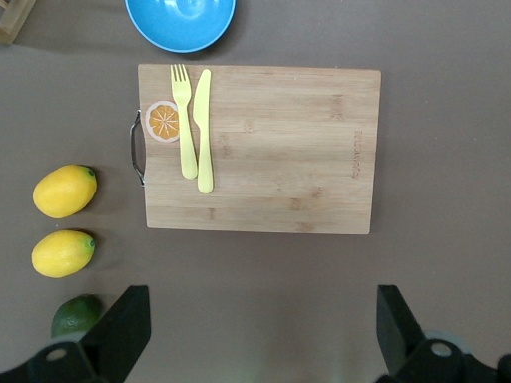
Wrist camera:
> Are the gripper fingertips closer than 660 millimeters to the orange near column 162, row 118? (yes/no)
yes
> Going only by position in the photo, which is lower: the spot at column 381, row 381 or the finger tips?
the spot at column 381, row 381
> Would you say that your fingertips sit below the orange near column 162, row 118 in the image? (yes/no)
yes
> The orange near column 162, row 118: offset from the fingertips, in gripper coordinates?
left 163 millimeters, up 71 millimeters and forward 371 millimeters
